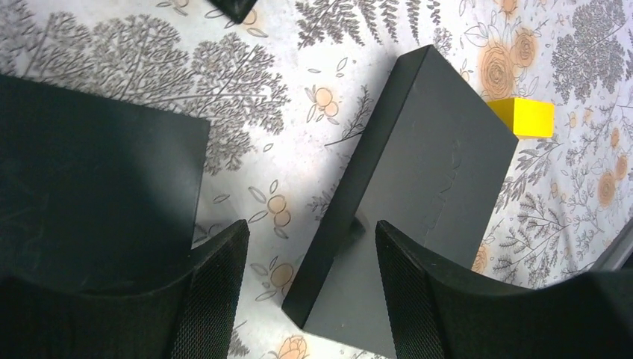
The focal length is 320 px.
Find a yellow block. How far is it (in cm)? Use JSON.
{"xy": [526, 115], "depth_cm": 21.8}
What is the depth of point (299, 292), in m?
0.158
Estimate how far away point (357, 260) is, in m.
0.156
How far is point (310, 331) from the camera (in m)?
0.147
